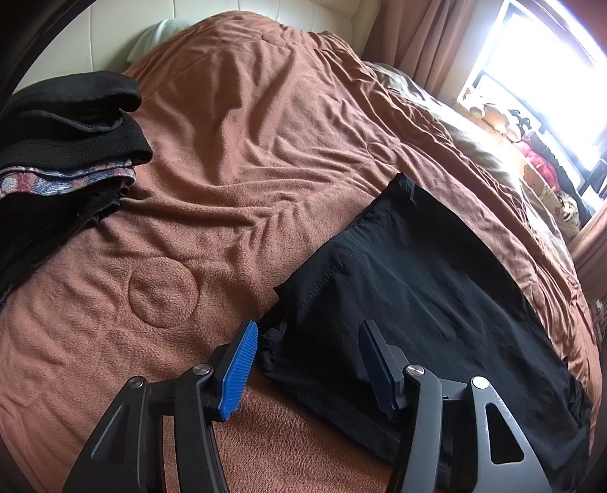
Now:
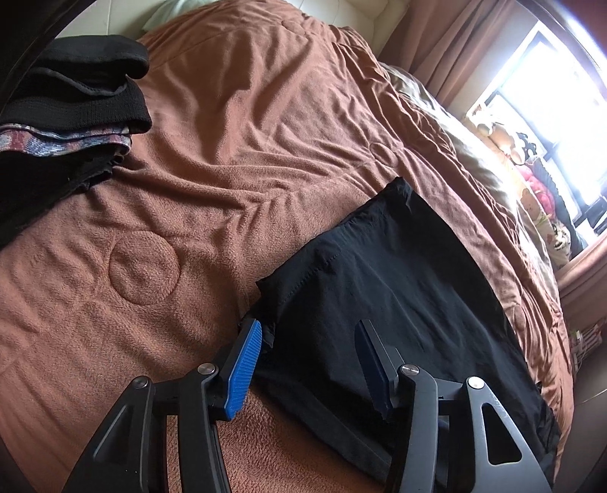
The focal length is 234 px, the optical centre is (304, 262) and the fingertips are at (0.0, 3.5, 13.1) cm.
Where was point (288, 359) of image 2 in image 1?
[312, 363]
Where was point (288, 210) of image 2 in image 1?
[296, 221]
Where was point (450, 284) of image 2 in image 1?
[464, 271]
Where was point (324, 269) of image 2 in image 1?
[340, 270]
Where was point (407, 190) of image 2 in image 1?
[410, 185]
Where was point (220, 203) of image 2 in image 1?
[229, 222]
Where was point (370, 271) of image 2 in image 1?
[384, 269]
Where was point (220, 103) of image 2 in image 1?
[215, 125]
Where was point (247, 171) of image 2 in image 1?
[252, 187]
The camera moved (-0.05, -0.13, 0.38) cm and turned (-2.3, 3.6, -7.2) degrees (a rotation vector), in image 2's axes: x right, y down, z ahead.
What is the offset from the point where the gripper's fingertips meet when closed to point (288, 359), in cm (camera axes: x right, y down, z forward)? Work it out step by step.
Match in image 1: (312, 363)
Lens distortion: small
Without the rotation = (312, 363) rotated by (2.3, -3.6, 7.2) degrees = (285, 351)
Disparity in y = 351 - 359 = -8 px, too small to triangulate
Depth ≈ 12.5 cm
Right of the camera ≈ -1.0 cm
Down from the camera ≈ 5.5 cm
Offset = (right, down, depth) - fingertips = (-1.0, 5.5, 12.5) - (0.0, 3.5, 13.1) = (-1.0, 2.0, -0.6) cm
Between the fingers? maybe
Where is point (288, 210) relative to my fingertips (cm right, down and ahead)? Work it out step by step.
Match in image 1: (296, 221)
Lens distortion: small
Without the rotation = (296, 221) rotated by (2.3, -3.6, 7.2) degrees = (287, 209)
Disparity in x = 287 - 288 = -1 px, too small to triangulate
Depth ≈ 19.3 cm
Right of the camera = (x - centre x) · depth / focal length = (288 - 304) · 19.3 / 234 = -1.3 cm
Down from the camera = (y - centre y) · depth / focal length = (210 - 262) · 19.3 / 234 = -4.3 cm
Offset = (right, down, depth) - fingertips = (-1.3, -4.3, 19.3) - (0.0, 3.5, 13.1) = (-1.3, -7.8, 6.2) cm
Between the fingers? no
